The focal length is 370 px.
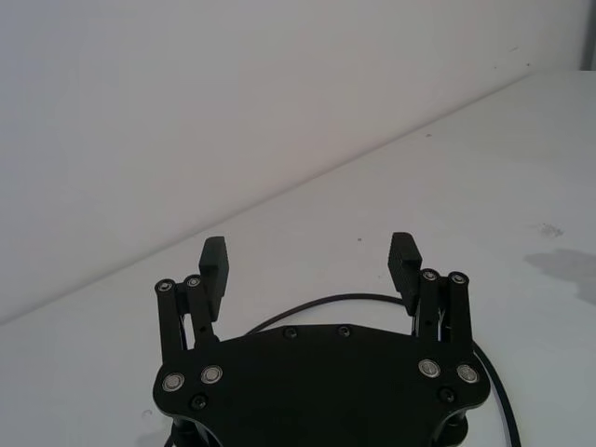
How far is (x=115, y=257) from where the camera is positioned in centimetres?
49.9

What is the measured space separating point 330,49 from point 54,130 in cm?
36.1

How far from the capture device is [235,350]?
108mm

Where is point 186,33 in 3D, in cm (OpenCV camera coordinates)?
(-12.9, -22.4, 42.0)

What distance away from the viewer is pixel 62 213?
0.45m

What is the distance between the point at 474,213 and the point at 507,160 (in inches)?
5.25

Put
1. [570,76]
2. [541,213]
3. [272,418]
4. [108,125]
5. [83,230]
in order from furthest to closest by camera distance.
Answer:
[570,76]
[83,230]
[108,125]
[541,213]
[272,418]

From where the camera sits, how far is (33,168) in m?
0.41

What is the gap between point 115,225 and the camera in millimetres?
482

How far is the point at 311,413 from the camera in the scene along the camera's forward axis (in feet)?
0.30

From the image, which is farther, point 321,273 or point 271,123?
point 271,123

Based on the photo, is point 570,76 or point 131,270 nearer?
point 131,270

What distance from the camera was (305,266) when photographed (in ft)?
1.32

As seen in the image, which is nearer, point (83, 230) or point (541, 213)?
point (541, 213)

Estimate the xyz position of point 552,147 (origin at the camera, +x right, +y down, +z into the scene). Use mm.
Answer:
(338, -107, 484)

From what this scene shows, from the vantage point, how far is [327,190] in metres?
0.54

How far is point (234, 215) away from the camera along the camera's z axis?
549 millimetres

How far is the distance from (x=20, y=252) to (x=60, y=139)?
0.500 feet

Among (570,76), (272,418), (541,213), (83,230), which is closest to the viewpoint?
(272,418)

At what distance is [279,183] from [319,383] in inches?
19.05

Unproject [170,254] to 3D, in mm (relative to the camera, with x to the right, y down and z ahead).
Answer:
(-173, 36, 497)

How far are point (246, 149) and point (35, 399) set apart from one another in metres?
0.37

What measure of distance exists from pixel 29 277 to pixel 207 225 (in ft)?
0.76
